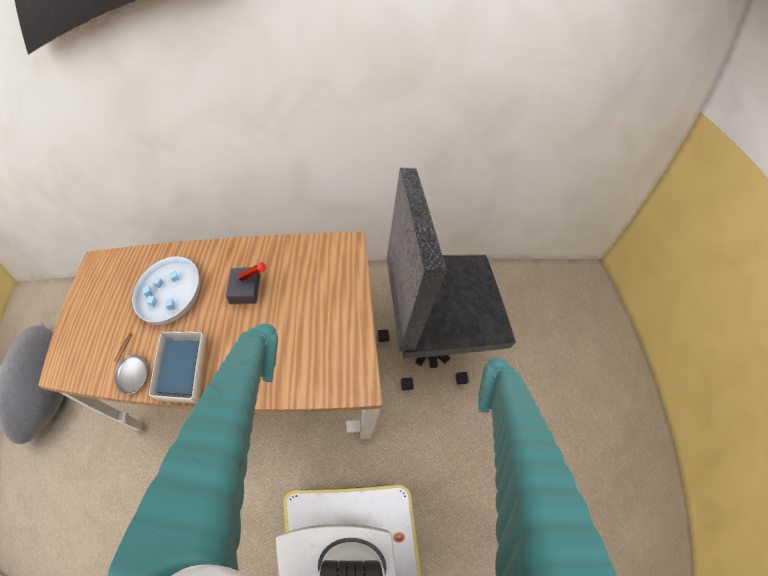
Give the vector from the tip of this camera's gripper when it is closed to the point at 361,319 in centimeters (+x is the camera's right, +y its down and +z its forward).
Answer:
(-6.8, 2.8, 75.0)

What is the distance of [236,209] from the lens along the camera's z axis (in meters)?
1.66

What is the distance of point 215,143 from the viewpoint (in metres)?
1.30

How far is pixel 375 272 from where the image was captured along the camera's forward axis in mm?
2108

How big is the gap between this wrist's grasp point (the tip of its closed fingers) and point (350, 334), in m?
0.73

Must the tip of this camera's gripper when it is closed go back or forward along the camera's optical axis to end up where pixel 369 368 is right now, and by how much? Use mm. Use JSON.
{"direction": "forward", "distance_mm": 656}

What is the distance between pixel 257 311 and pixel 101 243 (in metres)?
1.69

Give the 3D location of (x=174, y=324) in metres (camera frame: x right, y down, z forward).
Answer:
(-0.721, 0.126, 0.958)

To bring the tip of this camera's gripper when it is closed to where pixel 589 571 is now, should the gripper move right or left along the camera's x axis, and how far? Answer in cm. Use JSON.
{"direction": "right", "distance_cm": 4.9}

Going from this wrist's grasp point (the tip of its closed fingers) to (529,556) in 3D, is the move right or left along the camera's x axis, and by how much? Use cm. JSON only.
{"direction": "right", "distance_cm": 3.8}

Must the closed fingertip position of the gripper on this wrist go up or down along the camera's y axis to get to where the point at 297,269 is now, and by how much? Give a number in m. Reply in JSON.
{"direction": "up", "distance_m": 0.140}

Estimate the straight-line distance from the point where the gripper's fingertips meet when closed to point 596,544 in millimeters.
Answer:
251

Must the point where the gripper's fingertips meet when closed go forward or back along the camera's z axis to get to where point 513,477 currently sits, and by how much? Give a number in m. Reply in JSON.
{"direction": "back", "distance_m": 0.198}

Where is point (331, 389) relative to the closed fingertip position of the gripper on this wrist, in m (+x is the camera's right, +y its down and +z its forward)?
(-0.147, 0.219, 0.607)

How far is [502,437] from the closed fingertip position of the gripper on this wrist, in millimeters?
160

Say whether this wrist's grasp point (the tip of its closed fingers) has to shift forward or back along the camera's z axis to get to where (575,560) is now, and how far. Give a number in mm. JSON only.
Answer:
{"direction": "back", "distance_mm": 248}

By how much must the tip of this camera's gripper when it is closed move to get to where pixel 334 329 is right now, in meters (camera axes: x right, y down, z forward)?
(-0.152, 0.057, 0.720)

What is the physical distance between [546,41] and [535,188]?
2.950ft

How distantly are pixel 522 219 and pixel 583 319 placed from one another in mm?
863

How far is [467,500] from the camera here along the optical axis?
1.34m
